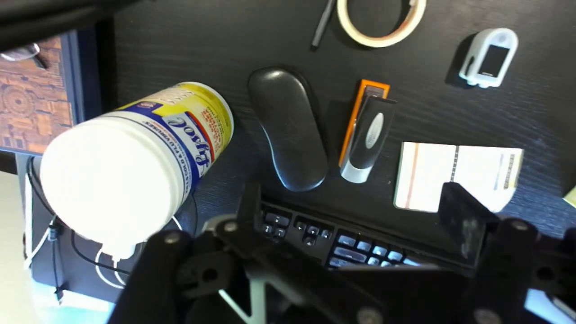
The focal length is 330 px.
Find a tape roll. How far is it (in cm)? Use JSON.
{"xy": [380, 41], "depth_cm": 37.4}
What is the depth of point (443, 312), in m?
0.081
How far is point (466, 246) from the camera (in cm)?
13.8
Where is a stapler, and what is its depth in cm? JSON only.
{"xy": [368, 130], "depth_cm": 35.7}
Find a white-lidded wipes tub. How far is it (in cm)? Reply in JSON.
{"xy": [148, 148], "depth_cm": 25.1}
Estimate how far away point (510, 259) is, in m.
0.092
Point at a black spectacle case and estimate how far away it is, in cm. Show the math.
Position in the image: (288, 128)
Endpoints: (273, 67), (304, 191)
Size in the image = √((304 − 273)² + (191 − 67)²) = 128 px
Actual size ≈ 16.0 cm
Distance from the camera = focal length × actual size ÷ size in the image = 330 × 16.0 ÷ 128 = 41.2 cm
